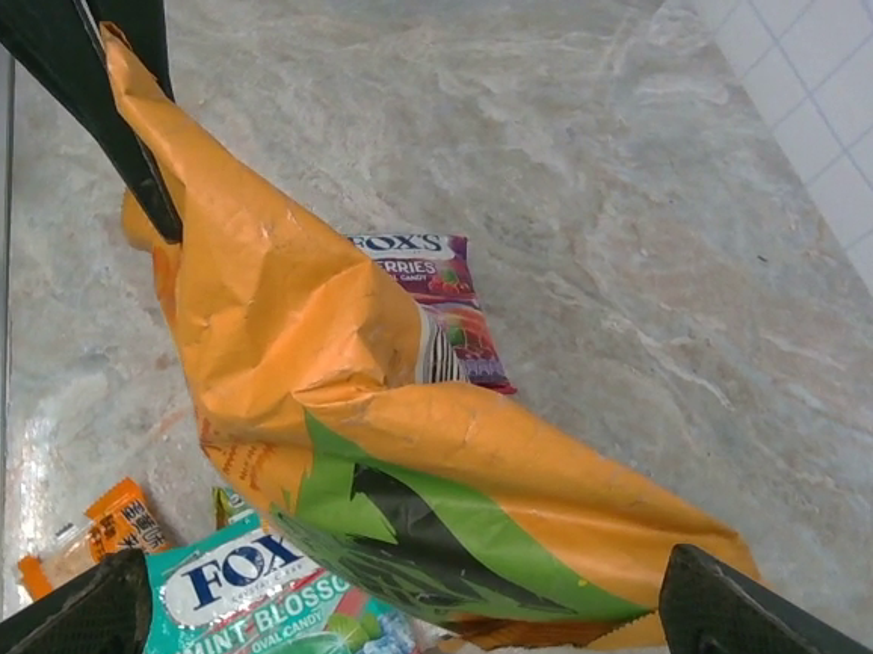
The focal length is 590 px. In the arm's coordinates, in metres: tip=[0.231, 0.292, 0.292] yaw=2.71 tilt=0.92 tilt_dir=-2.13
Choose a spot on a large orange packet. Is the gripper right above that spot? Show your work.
Large orange packet: at (435, 494)
Going straight down, the gripper lands at: (330, 626)
Offset right in the picture ≈ 0.008 m
Offset up in the picture ≈ 0.017 m
Picture right, in the arm's axes = (cos(yaw), sin(yaw)) = (cos(2.71), sin(2.71)) = (-0.908, 0.418)
Picture up, in the arm's axes = (-sin(yaw), cos(yaw)) = (-0.418, -0.908)
Move = offset right · picture right + offset up · picture up = 0.008 · (-0.908, 0.418) + 0.017 · (-0.418, -0.908) = (-0.014, -0.012) m
Target = tip + move = (0.231, 0.292) + (-0.014, -0.012) = (0.217, 0.280) m
Distance to move = √((-0.014)² + (-0.012)²) = 0.018 m
Lined up (within 0.02 m)? 0.018 < 0.02, so yes
